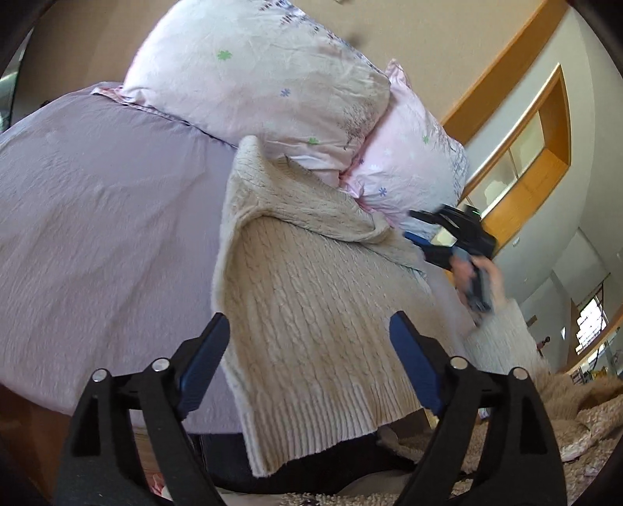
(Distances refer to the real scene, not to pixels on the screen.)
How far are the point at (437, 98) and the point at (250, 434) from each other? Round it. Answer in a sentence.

The direct distance between the point at (437, 98) and the point at (250, 434) works out to 34 in.

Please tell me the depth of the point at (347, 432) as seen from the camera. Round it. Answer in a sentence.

From where the picture was taken, the point at (347, 432) is about 6 in away.

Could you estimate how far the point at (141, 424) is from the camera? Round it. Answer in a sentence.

In this image, the depth of the point at (141, 424) is roughly 3 in.

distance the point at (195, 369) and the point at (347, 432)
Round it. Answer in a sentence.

The Euclidean distance from the point at (195, 369) to the point at (347, 432) measures 6 in.

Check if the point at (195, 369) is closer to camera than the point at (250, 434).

Yes

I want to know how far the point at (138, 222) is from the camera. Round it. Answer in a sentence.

The point at (138, 222) sits 7 in from the camera.

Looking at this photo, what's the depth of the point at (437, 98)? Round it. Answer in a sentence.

The camera sees the point at (437, 98) at a depth of 21 in.

